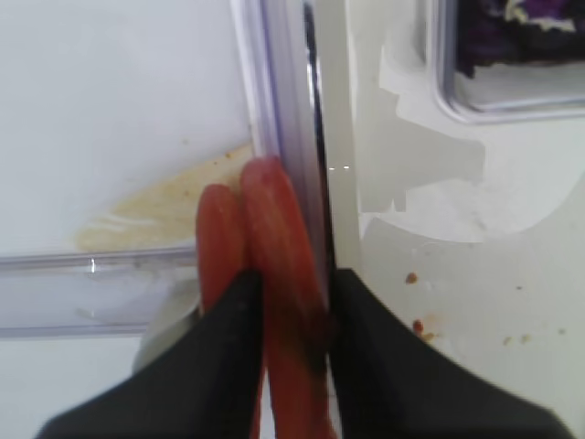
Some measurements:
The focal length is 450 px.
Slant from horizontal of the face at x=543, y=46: 55°
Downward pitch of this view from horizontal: 66°
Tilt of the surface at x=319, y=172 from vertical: 90°
